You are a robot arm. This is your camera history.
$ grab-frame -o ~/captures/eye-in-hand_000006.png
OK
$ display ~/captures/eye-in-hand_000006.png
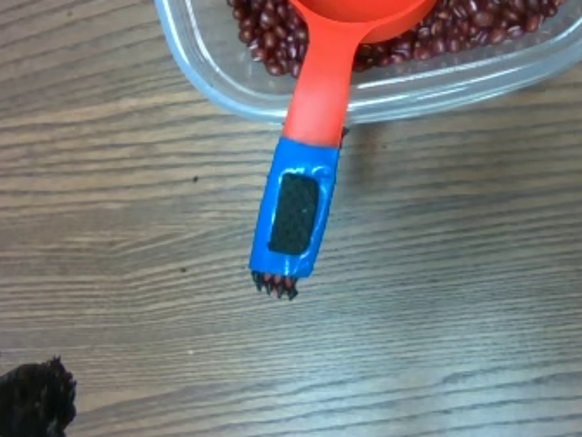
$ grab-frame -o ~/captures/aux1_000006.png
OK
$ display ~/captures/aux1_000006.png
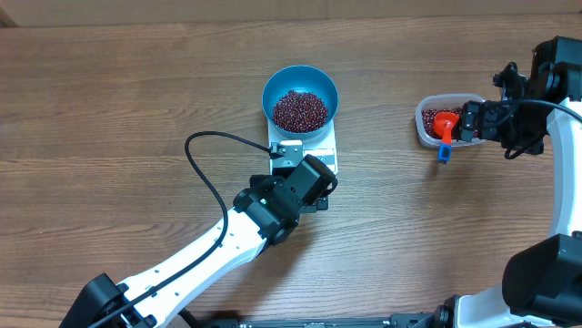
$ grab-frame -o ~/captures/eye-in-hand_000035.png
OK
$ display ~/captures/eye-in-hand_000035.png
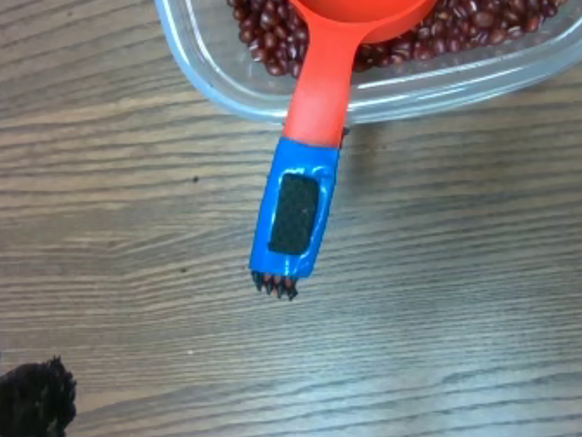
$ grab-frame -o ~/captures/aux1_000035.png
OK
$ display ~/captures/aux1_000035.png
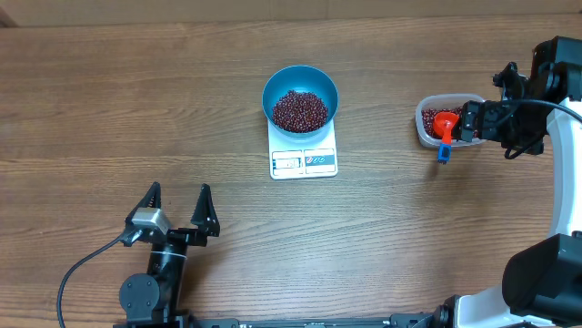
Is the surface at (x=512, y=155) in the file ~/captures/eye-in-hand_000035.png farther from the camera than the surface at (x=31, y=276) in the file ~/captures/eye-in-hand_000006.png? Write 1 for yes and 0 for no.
0
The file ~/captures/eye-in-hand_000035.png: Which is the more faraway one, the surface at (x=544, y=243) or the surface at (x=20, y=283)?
The surface at (x=20, y=283).
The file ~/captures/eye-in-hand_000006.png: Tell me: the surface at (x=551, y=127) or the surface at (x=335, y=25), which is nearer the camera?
The surface at (x=335, y=25).
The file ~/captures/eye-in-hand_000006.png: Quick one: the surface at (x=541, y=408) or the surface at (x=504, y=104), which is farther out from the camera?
The surface at (x=541, y=408).
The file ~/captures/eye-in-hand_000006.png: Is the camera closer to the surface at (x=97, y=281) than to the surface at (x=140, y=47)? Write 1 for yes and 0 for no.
0
